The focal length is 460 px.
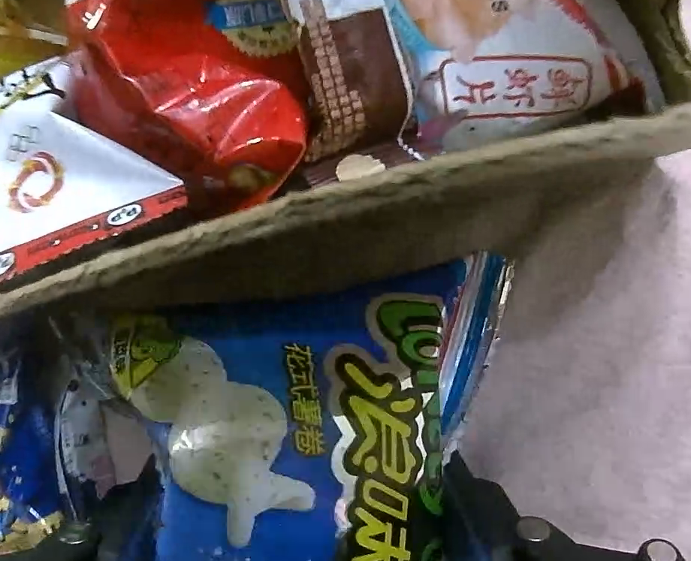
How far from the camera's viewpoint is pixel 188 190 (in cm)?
9.2

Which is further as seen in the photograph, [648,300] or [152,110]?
[648,300]

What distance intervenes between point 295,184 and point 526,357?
0.071 m

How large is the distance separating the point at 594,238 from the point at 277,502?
0.101 m

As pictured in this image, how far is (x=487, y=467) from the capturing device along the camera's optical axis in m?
0.107

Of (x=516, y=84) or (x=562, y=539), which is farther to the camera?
(x=516, y=84)

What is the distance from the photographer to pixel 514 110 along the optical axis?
95 mm

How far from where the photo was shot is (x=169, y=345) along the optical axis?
0.292 feet

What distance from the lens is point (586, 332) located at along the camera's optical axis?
107 mm

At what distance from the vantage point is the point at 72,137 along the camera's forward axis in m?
0.092

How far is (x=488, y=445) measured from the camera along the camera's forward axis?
0.356ft

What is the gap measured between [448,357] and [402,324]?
13 millimetres

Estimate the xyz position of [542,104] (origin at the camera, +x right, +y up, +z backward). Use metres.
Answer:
(0.045, 0.041, -0.094)

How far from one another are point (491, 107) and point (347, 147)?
0.035m

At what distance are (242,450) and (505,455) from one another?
66mm

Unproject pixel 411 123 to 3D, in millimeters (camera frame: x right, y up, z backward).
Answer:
(14, 33, -93)

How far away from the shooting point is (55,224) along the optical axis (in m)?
0.089

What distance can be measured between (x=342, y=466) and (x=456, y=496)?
0.082ft

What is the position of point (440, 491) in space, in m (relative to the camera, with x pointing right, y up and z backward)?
(0.021, -0.044, -0.090)

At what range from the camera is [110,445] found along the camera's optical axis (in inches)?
5.46
